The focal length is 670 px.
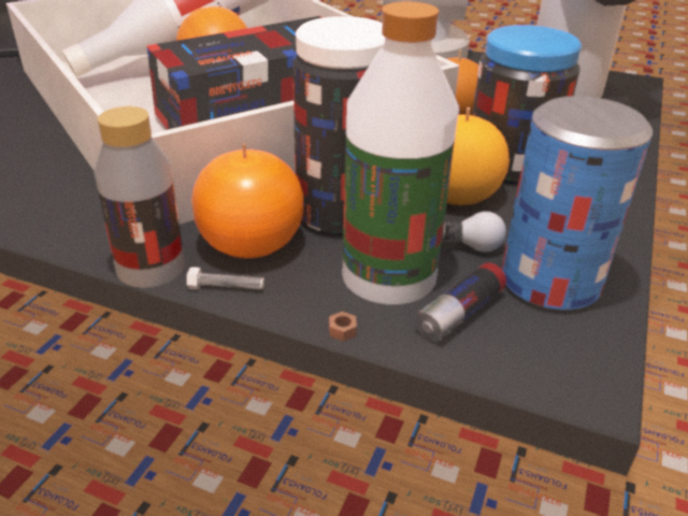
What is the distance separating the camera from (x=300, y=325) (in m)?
0.417

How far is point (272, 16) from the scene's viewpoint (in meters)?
0.834

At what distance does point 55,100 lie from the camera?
2.081 ft

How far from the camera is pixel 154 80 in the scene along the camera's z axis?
0.609 metres

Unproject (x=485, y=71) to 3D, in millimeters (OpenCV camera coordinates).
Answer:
(112, -148, 532)

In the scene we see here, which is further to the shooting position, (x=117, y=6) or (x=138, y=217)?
(x=117, y=6)

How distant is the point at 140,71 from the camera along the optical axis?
757 mm

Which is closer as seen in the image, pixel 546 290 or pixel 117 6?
pixel 546 290

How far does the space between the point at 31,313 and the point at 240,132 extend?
102.3 centimetres

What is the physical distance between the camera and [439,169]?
0.386 m

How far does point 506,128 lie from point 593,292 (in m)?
0.169

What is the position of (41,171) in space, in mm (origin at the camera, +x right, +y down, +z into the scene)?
(-262, -75, 569)

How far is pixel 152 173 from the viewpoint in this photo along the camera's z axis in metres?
0.403

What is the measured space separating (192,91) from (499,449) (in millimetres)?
789

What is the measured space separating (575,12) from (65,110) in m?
0.460

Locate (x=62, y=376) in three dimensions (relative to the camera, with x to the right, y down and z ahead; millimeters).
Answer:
(-509, 215, 1192)

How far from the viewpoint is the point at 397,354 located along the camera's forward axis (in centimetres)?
39.8

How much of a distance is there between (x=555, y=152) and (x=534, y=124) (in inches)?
0.91

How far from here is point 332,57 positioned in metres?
0.417

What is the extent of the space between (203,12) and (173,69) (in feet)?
0.438
